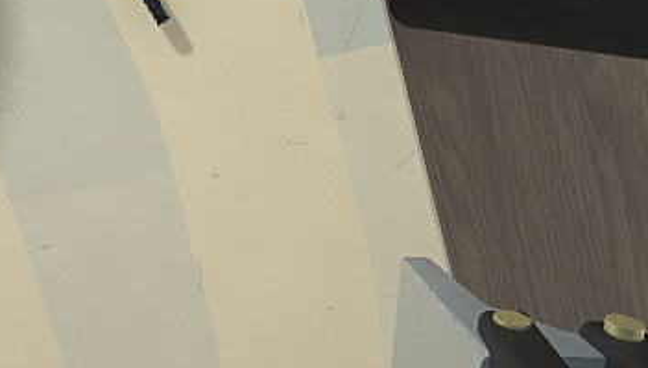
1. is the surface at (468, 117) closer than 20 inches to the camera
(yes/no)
no
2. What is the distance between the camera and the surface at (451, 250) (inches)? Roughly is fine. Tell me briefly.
49 inches or so.
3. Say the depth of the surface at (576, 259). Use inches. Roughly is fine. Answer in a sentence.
I'd say 52 inches.
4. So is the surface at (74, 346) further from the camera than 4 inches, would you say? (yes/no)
yes
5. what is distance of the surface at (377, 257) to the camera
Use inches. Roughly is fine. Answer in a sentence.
The depth is 10 inches.
